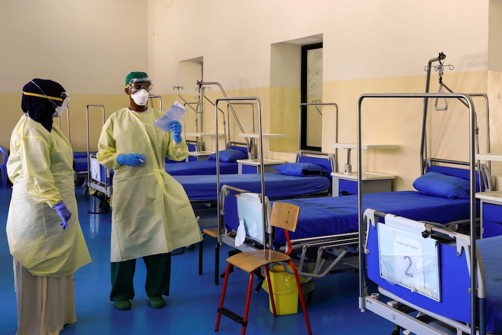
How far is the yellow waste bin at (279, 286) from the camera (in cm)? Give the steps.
Edges: (274, 265), (286, 315)
Actual size ~ 32.2 cm
Apparent size = sqrt((286 - 274)**2 + (315 - 265)**2) = 51 px
Focal length ~ 520 px
Depth = focal length * actual size / apparent size = 520 * 32.2 / 51 = 328.3 cm
